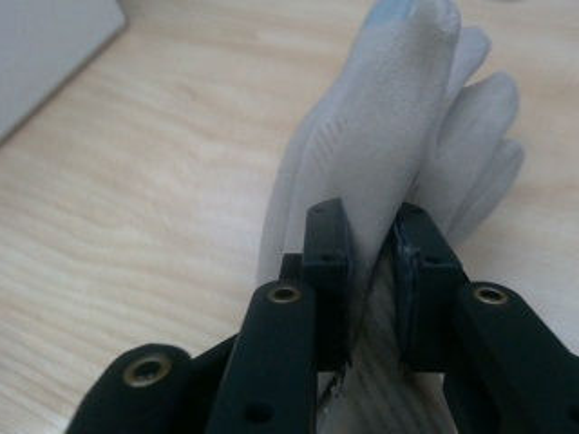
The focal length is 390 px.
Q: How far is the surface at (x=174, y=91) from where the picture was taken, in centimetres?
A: 24.5
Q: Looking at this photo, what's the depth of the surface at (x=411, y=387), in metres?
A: 0.080
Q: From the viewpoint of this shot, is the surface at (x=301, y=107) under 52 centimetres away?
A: yes
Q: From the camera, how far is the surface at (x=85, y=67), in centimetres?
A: 27.0
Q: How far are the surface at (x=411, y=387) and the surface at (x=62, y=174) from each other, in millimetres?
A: 213
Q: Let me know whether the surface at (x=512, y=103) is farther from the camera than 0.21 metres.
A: no
